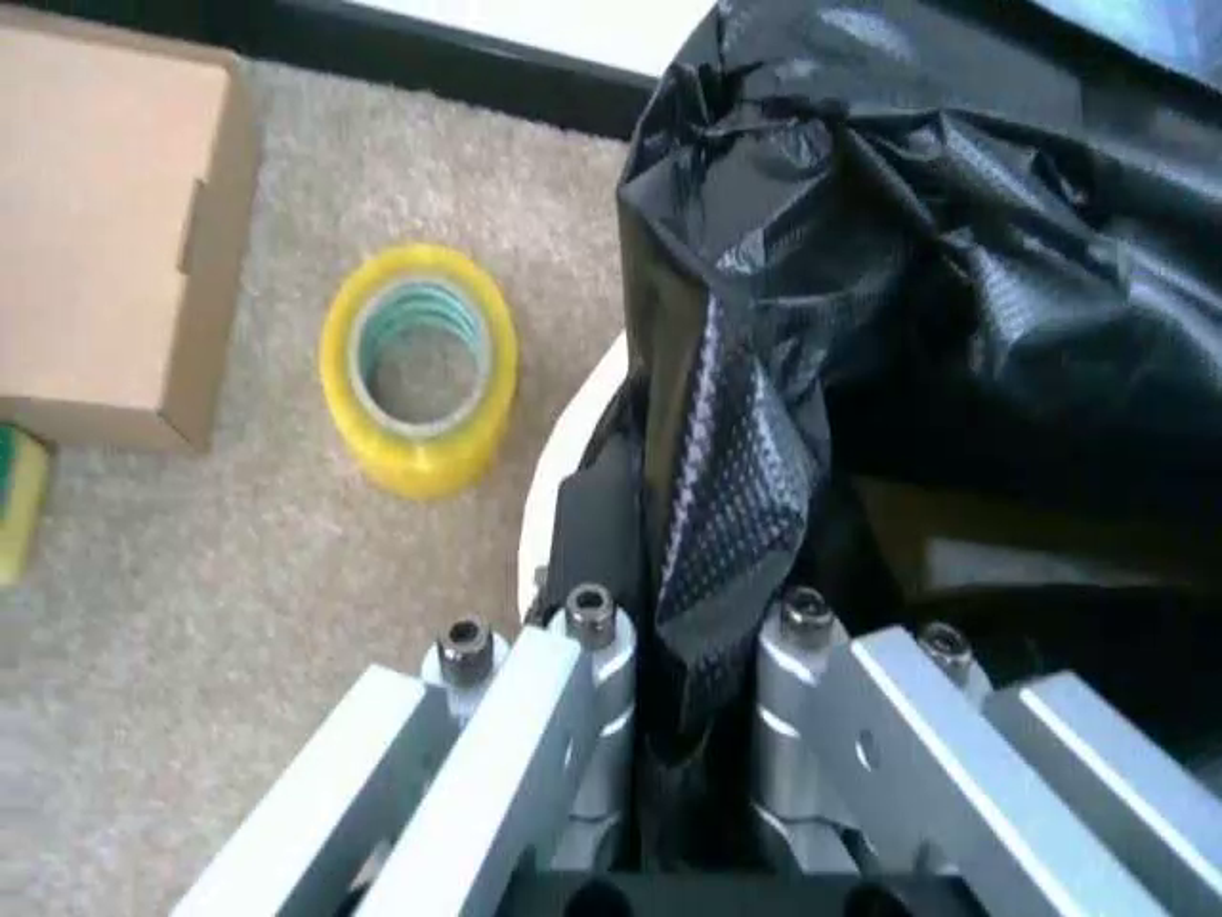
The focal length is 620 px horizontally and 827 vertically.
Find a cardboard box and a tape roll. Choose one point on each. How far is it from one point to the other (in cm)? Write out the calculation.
Cardboard box: at (128, 148), depth ≈ 37.7 cm
Tape roll: at (409, 287), depth ≈ 40.3 cm
Gap across the image ≈ 17.6 cm
Depth gap = 40.3 - 37.7 = 2.6 cm
Total distance = √(gap across the image² + depth gap²) = √(17.6² + 2.6²) = 17.8 cm
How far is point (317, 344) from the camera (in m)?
0.412
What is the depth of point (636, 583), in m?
0.100
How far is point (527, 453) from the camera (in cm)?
41.9
